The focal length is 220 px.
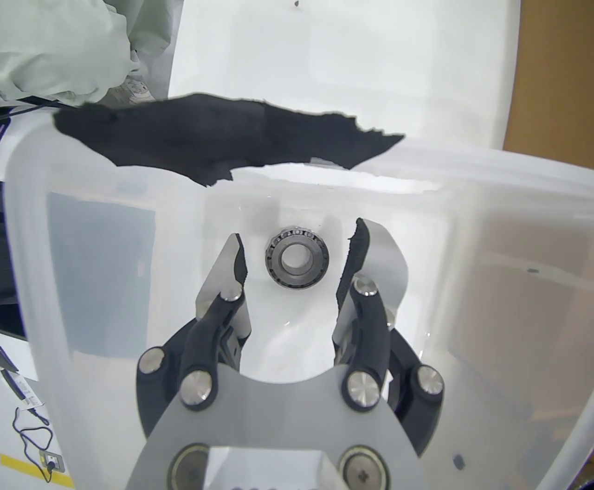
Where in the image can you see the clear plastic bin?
(463, 162)

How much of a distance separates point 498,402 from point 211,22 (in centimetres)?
26.9

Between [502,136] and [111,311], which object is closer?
[502,136]

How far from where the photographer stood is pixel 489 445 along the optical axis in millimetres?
104

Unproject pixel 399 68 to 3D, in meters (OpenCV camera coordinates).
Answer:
(0.068, -0.103, 0.130)

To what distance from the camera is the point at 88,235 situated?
0.145 meters

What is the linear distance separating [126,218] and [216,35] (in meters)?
0.126

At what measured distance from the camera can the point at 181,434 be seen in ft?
0.161

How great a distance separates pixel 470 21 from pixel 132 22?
0.552 metres

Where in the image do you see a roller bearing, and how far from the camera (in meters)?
(298, 261), 0.146 meters

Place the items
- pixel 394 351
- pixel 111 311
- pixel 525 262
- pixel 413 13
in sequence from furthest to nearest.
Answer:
pixel 111 311 → pixel 413 13 → pixel 525 262 → pixel 394 351

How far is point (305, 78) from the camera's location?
0.131 m

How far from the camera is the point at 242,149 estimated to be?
0.048 metres

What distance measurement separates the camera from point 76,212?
142 mm

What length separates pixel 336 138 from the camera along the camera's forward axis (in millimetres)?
42

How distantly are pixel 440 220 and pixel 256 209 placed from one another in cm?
12.3

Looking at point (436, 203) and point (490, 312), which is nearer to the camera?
point (490, 312)

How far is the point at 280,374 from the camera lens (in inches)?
6.49

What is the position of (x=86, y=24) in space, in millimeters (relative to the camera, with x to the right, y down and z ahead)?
(-267, -278, 257)
